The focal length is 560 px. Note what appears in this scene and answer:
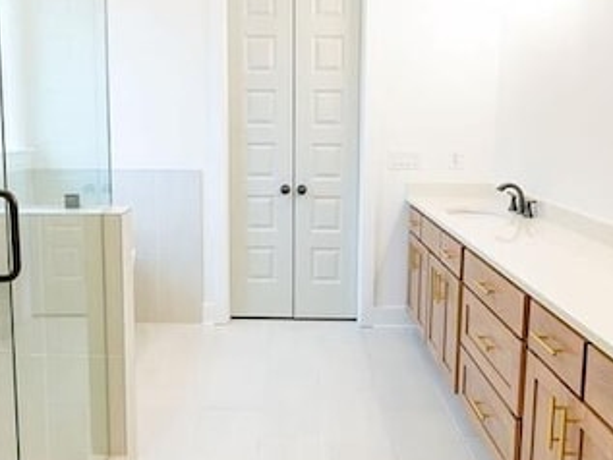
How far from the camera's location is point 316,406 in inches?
110

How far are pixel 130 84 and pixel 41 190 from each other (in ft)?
4.76

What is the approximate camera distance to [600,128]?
2.35m

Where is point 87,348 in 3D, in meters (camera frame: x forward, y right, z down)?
(2.14, -0.84, 0.45)

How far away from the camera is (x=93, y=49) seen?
8.31 ft

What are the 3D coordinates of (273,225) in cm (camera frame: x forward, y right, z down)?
(378, -23, -4)

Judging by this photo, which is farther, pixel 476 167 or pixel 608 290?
pixel 476 167

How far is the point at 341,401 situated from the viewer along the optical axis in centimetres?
285

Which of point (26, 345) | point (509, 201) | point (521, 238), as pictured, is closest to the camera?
point (26, 345)

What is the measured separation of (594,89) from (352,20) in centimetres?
163

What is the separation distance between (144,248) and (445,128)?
2108 mm

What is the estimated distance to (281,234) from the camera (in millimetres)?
3795

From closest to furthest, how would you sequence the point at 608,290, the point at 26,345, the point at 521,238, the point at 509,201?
1. the point at 608,290
2. the point at 26,345
3. the point at 521,238
4. the point at 509,201

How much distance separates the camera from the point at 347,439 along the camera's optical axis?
252 cm

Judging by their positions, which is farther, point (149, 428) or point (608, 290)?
point (149, 428)

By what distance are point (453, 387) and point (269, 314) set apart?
1.54 m

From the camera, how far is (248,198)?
3.73 m

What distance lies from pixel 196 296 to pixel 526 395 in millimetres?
2352

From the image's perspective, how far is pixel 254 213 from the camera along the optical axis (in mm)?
3756

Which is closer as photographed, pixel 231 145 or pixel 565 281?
pixel 565 281

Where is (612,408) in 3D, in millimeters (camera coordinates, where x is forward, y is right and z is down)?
(1366, 701, 406)

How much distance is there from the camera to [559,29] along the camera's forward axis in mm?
2656

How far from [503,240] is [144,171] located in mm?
2258
